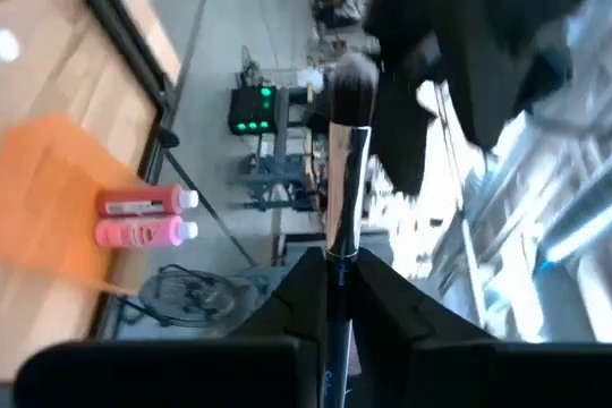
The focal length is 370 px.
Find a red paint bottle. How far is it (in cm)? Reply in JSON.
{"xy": [160, 200], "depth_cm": 59.4}
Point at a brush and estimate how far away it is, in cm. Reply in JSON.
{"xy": [354, 81], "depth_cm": 8.1}
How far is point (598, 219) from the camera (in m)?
2.437
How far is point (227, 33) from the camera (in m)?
3.899
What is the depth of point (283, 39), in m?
5.161
